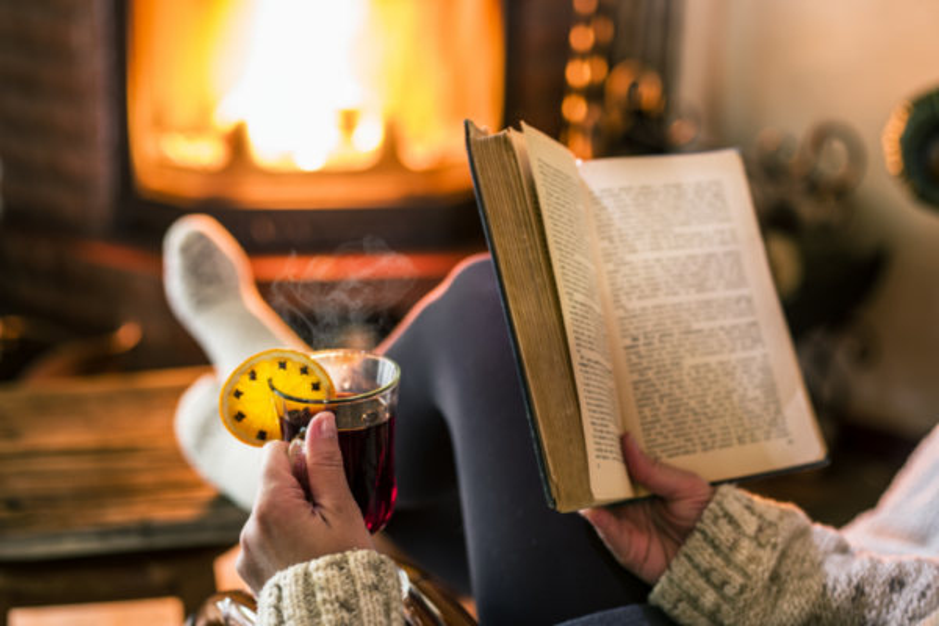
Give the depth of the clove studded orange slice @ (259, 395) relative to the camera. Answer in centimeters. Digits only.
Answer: 66.7
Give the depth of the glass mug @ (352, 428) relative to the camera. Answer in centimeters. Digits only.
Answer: 65.7
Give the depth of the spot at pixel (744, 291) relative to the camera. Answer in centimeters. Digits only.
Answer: 78.1
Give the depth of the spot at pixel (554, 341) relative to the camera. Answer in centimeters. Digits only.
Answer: 64.7
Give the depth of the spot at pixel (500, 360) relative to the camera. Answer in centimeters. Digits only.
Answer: 80.1
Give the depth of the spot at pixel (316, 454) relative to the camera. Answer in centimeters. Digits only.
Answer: 62.0
